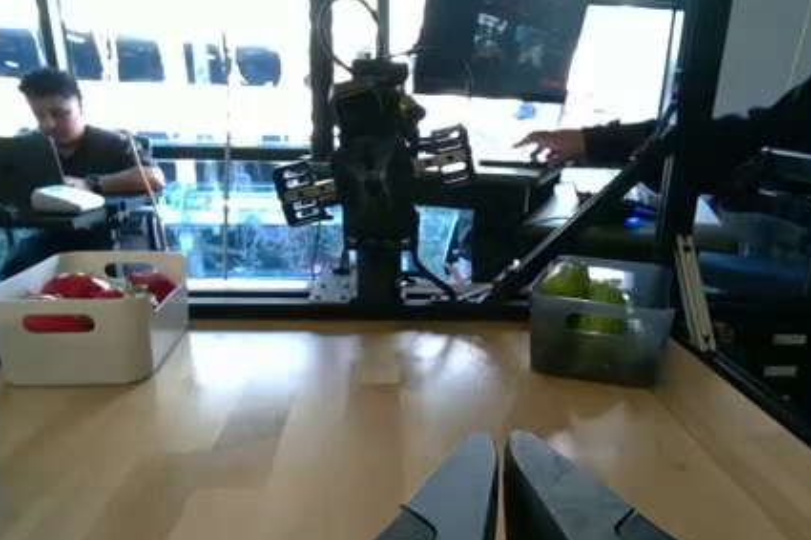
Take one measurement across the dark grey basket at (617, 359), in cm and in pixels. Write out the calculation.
Real span ≈ 13.2 cm
Edges: (530, 314), (671, 328)
Apparent span = √((671 - 530)² + (328 - 314)²) = 142 px
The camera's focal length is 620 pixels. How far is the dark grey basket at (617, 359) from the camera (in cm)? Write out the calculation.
Depth = focal length × real span / apparent span = 620 × 13.2 / 142 = 57.6 cm
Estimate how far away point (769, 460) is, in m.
0.482
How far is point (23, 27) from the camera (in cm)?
305.9
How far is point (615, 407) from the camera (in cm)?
56.3
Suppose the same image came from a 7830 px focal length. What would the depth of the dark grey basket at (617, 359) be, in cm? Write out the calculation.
Depth = focal length × real span / apparent span = 7830 × 13.2 / 142 = 727.9 cm
